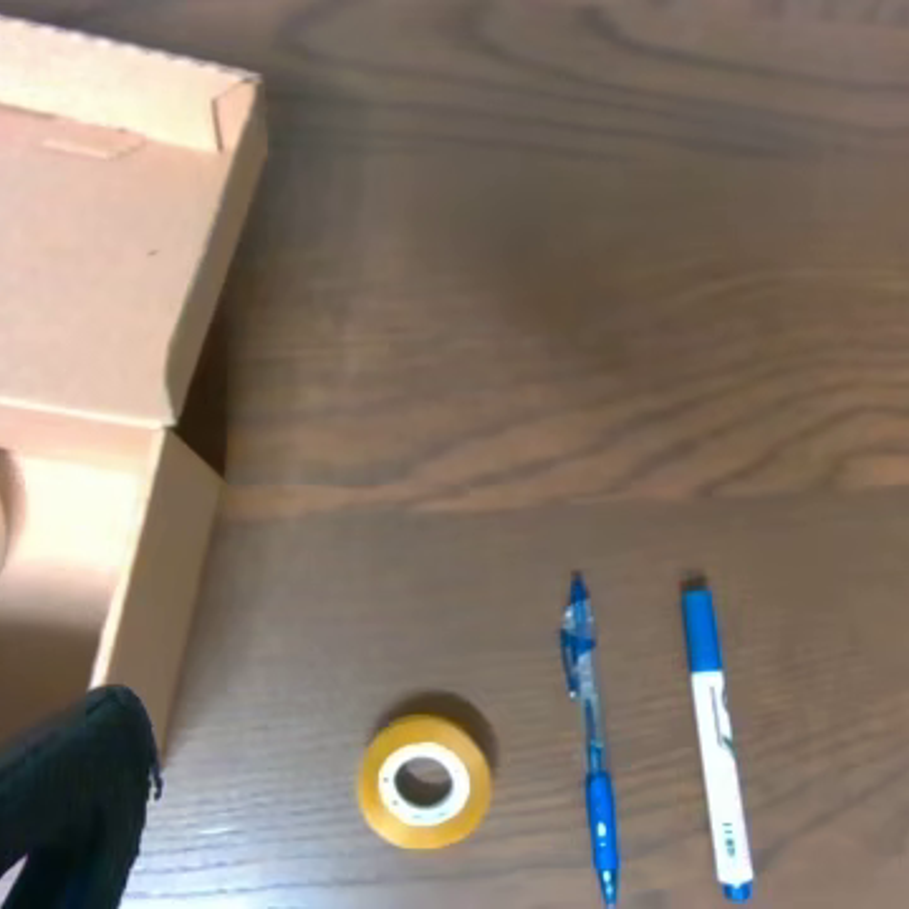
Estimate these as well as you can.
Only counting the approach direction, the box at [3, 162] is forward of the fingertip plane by 26.3 centimeters.
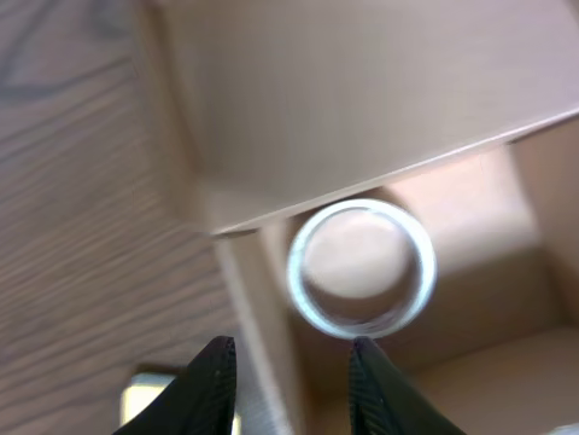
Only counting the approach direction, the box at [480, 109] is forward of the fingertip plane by 10.7 centimeters.
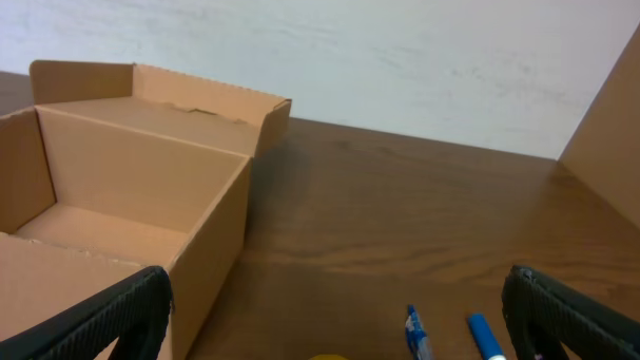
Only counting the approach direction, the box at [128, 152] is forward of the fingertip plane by 20.1 centimeters.
